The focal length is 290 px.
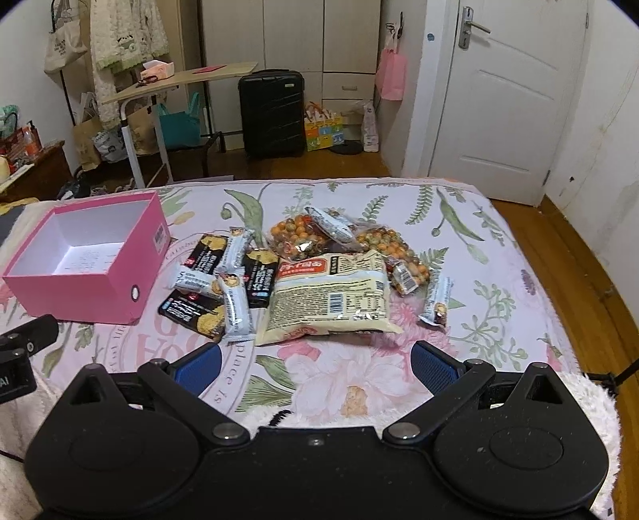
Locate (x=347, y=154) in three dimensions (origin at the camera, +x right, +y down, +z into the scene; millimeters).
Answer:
(206, -780, 1760)

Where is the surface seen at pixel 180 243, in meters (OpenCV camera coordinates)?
(-0.252, -0.067, 0.518)

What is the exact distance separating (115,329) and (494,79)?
1655 mm

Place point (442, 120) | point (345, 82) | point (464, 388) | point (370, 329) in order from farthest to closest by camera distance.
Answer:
point (345, 82)
point (442, 120)
point (370, 329)
point (464, 388)

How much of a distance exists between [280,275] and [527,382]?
0.372 metres

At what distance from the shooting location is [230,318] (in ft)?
1.239

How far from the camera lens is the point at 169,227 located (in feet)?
1.810

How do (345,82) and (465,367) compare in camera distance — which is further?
(345,82)

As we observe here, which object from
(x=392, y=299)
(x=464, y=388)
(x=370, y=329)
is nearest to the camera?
(x=464, y=388)

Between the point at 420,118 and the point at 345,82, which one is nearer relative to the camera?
the point at 420,118

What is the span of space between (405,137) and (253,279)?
1245mm

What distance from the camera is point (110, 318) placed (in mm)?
376

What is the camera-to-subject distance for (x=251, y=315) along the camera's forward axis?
15.36 inches

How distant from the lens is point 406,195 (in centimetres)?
61.9

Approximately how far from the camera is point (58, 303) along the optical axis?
0.347 m

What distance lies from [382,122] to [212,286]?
1640 mm

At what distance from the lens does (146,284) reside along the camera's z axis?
0.419 m

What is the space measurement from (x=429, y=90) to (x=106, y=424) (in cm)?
147.8

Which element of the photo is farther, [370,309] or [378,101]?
[378,101]

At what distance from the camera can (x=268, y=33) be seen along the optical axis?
49.98 inches

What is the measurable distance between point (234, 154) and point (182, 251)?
1.484 m

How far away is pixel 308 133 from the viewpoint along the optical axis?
168.4 cm

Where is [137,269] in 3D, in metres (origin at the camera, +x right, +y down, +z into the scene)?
(-0.264, -0.013, 0.387)
